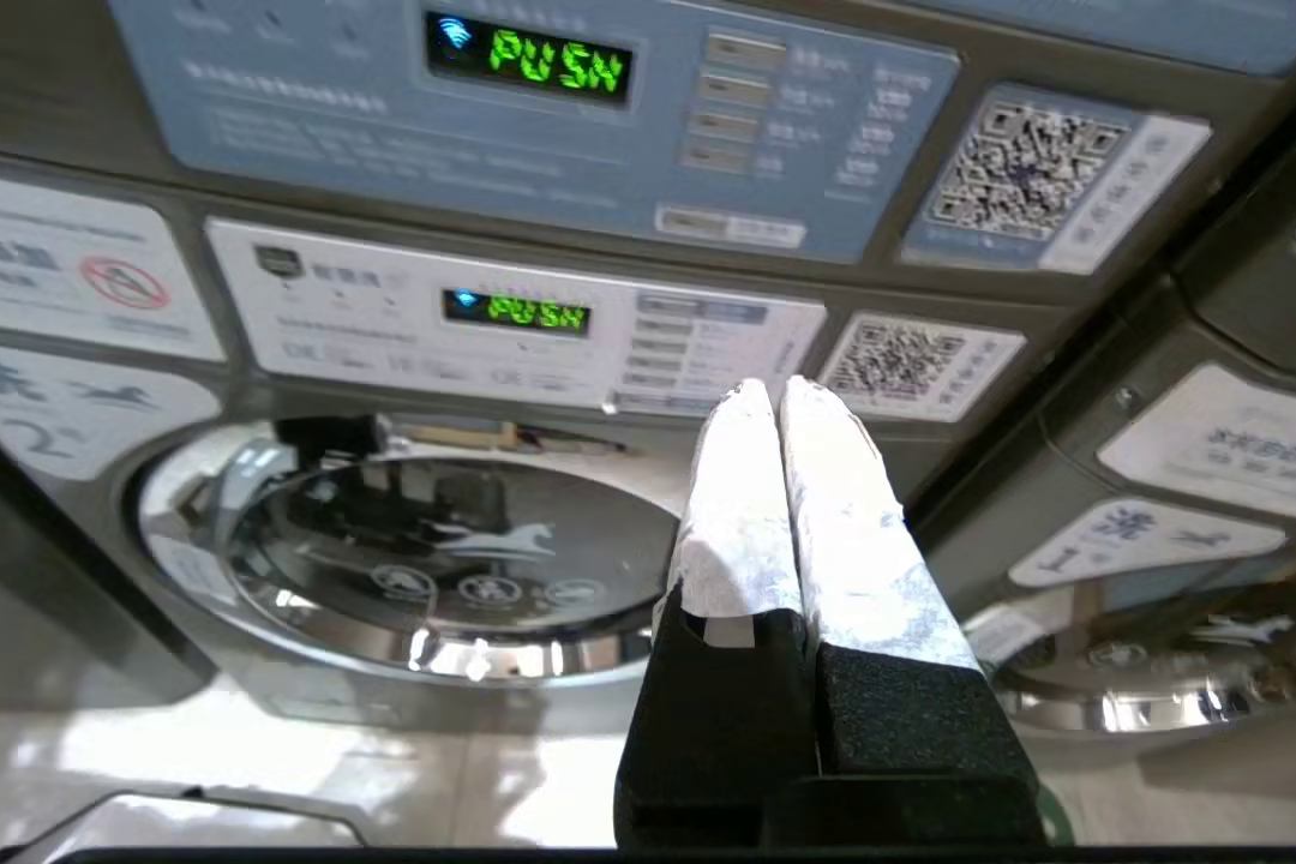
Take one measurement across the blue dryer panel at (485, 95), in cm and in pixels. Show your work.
True size ≈ 27.8 cm
Edge pixels: (126, 47), (914, 153)
Size in pixels = sqrt((914 - 126)^2 + (153 - 47)^2) = 795 px
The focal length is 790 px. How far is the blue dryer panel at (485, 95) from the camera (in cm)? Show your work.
Depth = focal length * true size / size in pixels = 790 * 27.8 / 795 = 27.6 cm
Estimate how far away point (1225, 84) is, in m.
0.295
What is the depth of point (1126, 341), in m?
0.466
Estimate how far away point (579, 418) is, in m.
0.454
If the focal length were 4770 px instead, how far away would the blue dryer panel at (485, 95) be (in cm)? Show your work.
Depth = focal length * true size / size in pixels = 4770 * 27.8 / 795 = 166.8 cm
